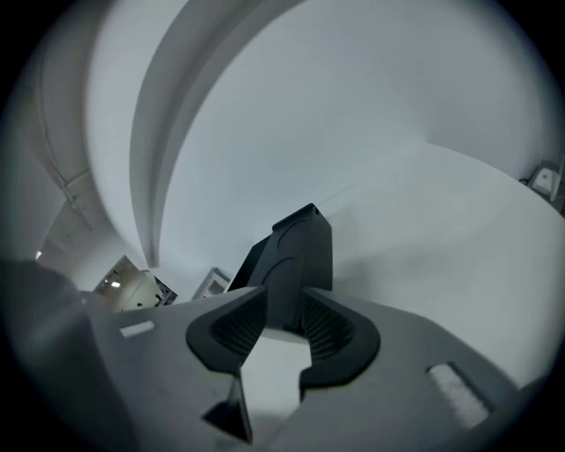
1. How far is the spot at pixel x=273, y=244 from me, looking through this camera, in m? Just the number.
0.29
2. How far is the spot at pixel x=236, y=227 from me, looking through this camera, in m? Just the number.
0.62
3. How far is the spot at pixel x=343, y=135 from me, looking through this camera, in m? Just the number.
0.30
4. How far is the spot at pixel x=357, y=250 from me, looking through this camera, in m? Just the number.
0.21
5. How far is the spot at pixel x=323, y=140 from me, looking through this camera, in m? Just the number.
0.33
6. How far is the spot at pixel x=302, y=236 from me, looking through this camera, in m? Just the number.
0.23
